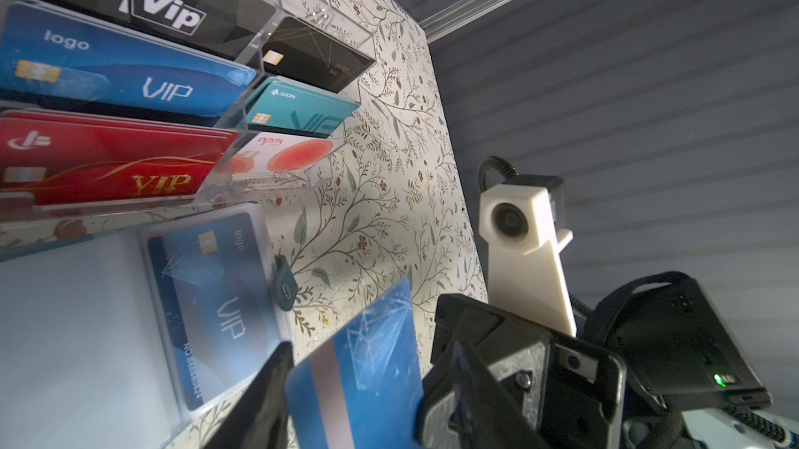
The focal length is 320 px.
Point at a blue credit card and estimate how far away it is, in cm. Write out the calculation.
Pixel: (204, 258)
Endpoints: (195, 225), (236, 385)
Span in the image = √((236 - 195)² + (385 - 225)²) = 165 px
Actual span ≈ 8.7 cm
Distance = focal length · actual span / span in the image = 320 · 8.7 / 165 = 16.9 cm
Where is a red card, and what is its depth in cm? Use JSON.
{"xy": [66, 160], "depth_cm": 12.9}
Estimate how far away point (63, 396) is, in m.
0.127
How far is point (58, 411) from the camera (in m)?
0.125
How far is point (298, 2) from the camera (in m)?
0.343
